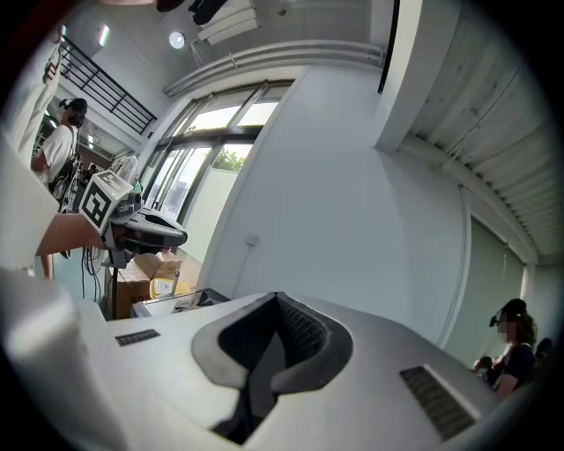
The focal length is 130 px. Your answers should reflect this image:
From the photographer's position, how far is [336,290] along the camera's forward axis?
0.799 meters

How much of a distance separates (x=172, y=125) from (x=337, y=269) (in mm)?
4458

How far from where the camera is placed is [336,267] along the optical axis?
831 millimetres

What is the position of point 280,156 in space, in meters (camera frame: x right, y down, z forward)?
(0.000, -0.626, 1.107)

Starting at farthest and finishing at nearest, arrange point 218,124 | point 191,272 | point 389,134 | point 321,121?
point 218,124 > point 191,272 > point 321,121 > point 389,134

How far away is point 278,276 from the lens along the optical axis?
2.975 ft

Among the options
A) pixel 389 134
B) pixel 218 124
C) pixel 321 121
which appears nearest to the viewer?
pixel 389 134

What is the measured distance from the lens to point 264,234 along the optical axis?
0.993 m

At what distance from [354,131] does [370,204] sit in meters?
0.753

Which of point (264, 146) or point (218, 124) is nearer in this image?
point (264, 146)

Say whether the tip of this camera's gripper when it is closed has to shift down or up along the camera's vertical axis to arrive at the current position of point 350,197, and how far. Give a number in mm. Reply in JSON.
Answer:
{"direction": "up", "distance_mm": 263}

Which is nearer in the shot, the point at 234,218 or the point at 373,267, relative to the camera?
the point at 373,267

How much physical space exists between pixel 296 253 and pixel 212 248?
27.91 inches

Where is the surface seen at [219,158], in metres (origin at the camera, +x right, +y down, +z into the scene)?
(-0.900, -0.999, 1.748)

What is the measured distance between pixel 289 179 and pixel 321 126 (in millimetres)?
681

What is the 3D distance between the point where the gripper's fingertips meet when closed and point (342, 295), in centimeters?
89.5

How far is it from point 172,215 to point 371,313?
2.601 meters

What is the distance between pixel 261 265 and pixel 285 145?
1.070 meters

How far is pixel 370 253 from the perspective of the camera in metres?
0.796

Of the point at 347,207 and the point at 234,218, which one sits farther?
the point at 234,218

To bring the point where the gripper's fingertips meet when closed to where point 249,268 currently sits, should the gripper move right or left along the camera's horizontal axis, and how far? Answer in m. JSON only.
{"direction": "left", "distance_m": 0.226}

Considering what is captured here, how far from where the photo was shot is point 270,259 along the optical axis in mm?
944

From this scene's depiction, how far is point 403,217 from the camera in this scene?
78.1 centimetres

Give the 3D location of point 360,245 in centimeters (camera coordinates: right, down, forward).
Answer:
(54.8, 13.1, 82.2)

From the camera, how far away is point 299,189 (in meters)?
1.004

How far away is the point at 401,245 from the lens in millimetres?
750

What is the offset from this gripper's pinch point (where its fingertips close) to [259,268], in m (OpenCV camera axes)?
(-0.149, 0.258, 0.844)
